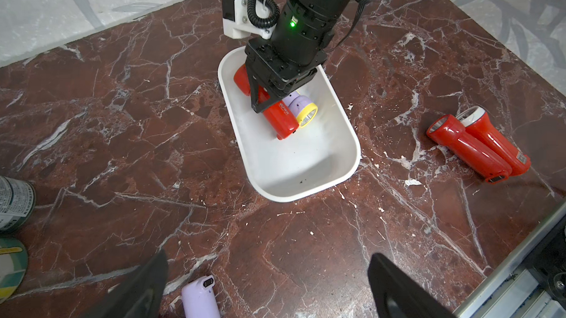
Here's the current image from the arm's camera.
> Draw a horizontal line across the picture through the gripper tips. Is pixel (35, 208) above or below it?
In the picture, pixel (35, 208) is above the gripper tips.
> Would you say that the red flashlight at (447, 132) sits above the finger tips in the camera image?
Yes.
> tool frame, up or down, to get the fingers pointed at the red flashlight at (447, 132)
Go down.
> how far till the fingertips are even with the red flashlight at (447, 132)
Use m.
About 0.253 metres.
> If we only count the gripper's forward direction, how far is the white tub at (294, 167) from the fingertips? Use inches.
About 9.1 inches, forward only.
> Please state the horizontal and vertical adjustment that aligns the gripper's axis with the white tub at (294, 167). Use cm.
You'd move 4.5 centimetres to the right and 9.7 centimetres down.
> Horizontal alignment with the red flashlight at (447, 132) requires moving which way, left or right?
From what I can see, right.
